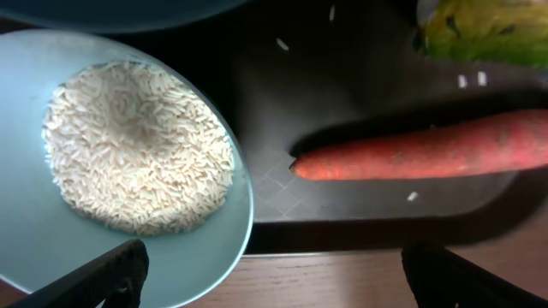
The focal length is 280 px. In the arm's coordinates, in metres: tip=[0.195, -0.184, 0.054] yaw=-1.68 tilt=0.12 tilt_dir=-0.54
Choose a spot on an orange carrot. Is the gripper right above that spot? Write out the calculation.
Orange carrot: at (497, 144)
Spot straight below the gripper: (269, 175)
Error right in the image ~ 0.105 m
Error up in the image ~ 0.027 m
Image right, in the arm's axes = (cos(yaw), sin(yaw)) = (cos(-1.68), sin(-1.68)) = (-0.109, -0.994)
Image up, in the arm's axes = (-sin(yaw), cos(yaw)) = (0.994, -0.109)
Move = error right * image right + error up * image up = 0.105 * (-0.109, -0.994) + 0.027 * (0.994, -0.109) = (0.015, -0.107) m
New position = tip + move = (0.195, -0.184) + (0.015, -0.107) = (0.210, -0.291) m
Length of the move = sqrt(0.015**2 + (-0.107)**2) = 0.108 m
Lined up (within 0.02 m)? 0.108 >= 0.02, so no
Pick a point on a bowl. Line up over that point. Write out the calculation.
Bowl: at (52, 239)
Spot straight below the gripper: (269, 175)
Error right in the image ~ -0.107 m
Error up in the image ~ -0.023 m
Image right, in the arm's axes = (cos(yaw), sin(yaw)) = (cos(-1.68), sin(-1.68)) = (-0.109, -0.994)
Image up, in the arm's axes = (-sin(yaw), cos(yaw)) = (0.994, -0.109)
Move = error right * image right + error up * image up = -0.107 * (-0.109, -0.994) + (-0.023) * (0.994, -0.109) = (-0.011, 0.109) m
New position = tip + move = (0.195, -0.184) + (-0.011, 0.109) = (0.184, -0.075) m
Length of the move = sqrt((-0.011)**2 + 0.109**2) = 0.110 m
Lined up to begin with (within 0.02 m)? 0.110 >= 0.02, so no
